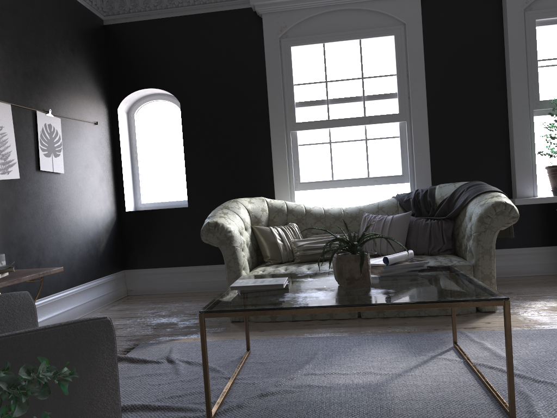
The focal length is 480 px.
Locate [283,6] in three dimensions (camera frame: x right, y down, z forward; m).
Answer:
(0.06, -2.49, 5.67)

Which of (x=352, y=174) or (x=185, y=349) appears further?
(x=352, y=174)

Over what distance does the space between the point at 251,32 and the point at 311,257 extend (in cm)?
298

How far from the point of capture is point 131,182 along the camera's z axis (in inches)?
254

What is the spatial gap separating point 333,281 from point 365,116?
3.26 metres

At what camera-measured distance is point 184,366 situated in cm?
325

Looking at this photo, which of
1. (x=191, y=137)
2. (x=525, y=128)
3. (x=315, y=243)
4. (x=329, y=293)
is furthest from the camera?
(x=191, y=137)

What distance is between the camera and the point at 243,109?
19.6 ft

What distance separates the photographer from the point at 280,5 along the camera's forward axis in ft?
18.6

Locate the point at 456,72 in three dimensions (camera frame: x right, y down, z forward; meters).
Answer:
(2.09, -1.71, 5.65)

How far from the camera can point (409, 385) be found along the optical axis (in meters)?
2.67

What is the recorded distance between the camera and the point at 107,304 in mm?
5676

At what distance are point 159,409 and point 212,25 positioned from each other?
482cm

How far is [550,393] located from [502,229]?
2.31 metres

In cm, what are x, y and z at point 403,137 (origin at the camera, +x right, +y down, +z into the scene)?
(148, -96, 570)

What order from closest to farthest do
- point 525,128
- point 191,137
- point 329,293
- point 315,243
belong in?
point 329,293 < point 315,243 < point 525,128 < point 191,137

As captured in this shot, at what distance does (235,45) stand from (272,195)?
1.90m

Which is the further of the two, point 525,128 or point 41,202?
point 525,128

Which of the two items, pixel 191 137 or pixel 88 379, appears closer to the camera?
pixel 88 379

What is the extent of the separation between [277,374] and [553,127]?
451cm

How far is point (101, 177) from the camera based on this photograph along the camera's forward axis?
582 centimetres

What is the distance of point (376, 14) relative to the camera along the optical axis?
18.5ft

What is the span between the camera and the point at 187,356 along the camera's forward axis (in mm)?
3464
